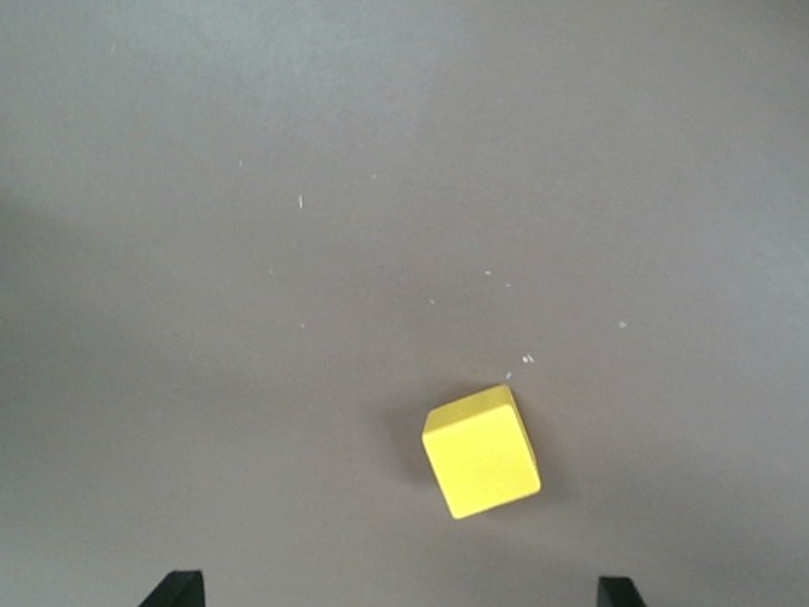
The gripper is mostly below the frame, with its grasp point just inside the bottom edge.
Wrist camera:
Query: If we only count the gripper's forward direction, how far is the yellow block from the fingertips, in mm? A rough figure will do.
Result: 172
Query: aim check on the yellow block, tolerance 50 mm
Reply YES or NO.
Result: YES
